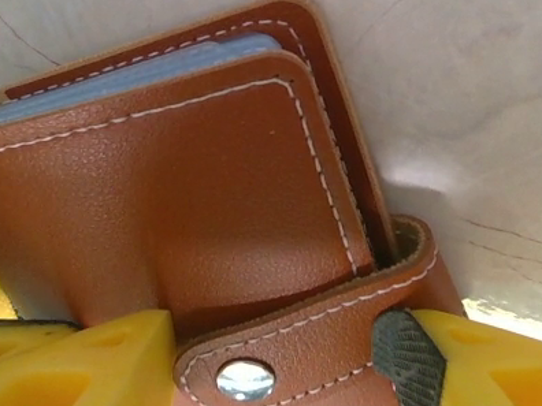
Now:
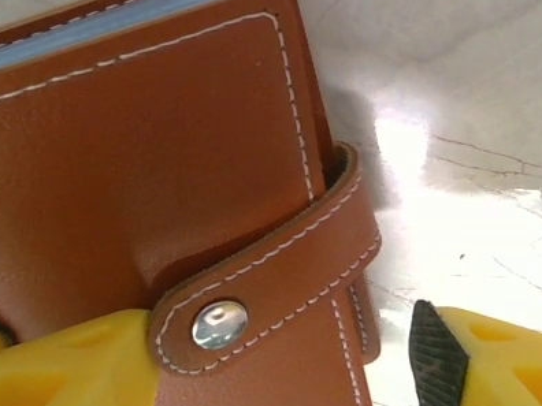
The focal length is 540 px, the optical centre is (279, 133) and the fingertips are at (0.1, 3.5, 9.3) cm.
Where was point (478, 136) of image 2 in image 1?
[521, 222]
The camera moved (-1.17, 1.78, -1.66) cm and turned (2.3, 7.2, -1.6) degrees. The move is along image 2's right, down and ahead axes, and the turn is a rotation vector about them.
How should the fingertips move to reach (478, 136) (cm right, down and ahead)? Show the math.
Match in image 1: (521, 222)
Lens distortion: small
Corrected for the turn = (521, 222) rotated by (-2.3, -7.2, 1.6) degrees = (442, 245)
Parallax in y = 245 − 136 = 109 px
Pixels from centre = 245 − 133 = 112 px
Depth = (focal length × move down − pixels from centre × move ahead) ÷ parallax = (540 × 1.78 − 112 × (-1.66)) ÷ 109 = (961.2 − (-185.92)) ÷ 109 = 1147.12 ÷ 109 = 10.5 cm
Right of the camera = (x − centre x) × depth ÷ focal length = (478 − 279) × 10.5 ÷ 540 = 3.9 cm
Down from the camera = (y − centre y) × depth ÷ focal length = (136 − 133) × 10.5 ÷ 540 = 0.1 cm
Offset = (right, down, depth) − fingertips = (3.9, 0.1, 10.5) − (0.1, 3.5, 9.3) = (3.8, -3.4, 1.2) cm
Between the fingers? no
